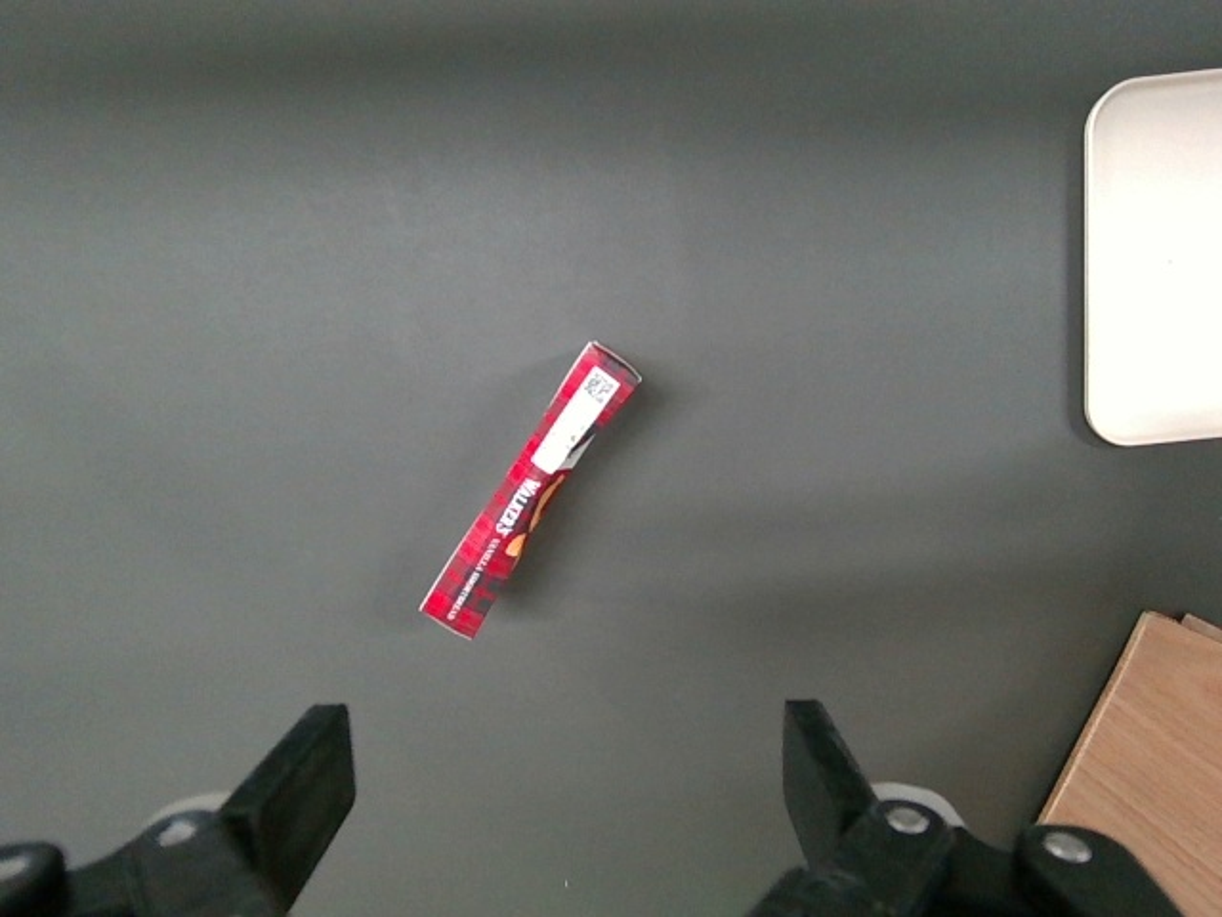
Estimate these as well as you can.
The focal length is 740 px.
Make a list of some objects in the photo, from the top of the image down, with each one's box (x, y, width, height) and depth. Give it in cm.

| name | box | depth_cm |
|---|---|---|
| white plastic tray | [1085, 71, 137, 374] | 52.7 |
| red snack box | [420, 342, 222, 296] | 47.2 |

